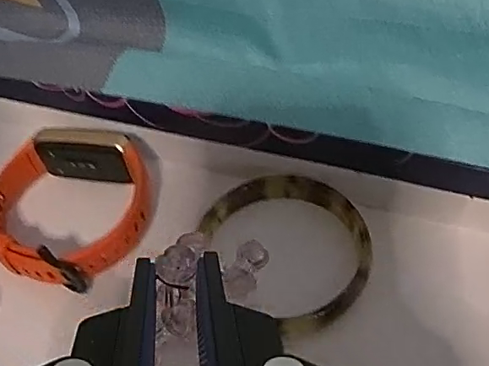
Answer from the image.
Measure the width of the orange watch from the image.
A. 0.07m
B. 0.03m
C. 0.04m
A

